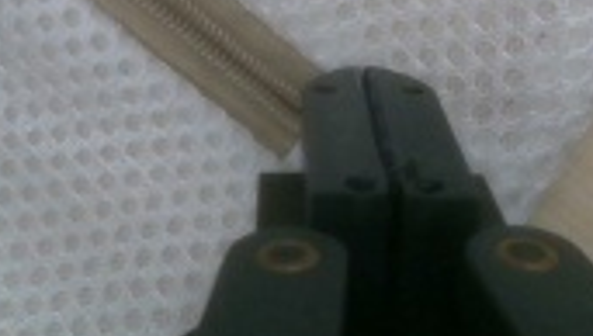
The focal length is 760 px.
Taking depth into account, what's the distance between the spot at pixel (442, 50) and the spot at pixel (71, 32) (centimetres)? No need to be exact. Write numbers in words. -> Six centimetres.
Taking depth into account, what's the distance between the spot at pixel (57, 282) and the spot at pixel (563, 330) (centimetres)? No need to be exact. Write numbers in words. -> Seven centimetres.
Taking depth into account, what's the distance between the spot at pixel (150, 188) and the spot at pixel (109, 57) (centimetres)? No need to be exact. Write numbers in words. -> Two centimetres.
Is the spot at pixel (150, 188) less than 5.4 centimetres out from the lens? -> No.
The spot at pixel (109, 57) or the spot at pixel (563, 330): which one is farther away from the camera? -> The spot at pixel (109, 57).
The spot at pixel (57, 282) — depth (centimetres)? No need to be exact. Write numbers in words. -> Eleven centimetres.
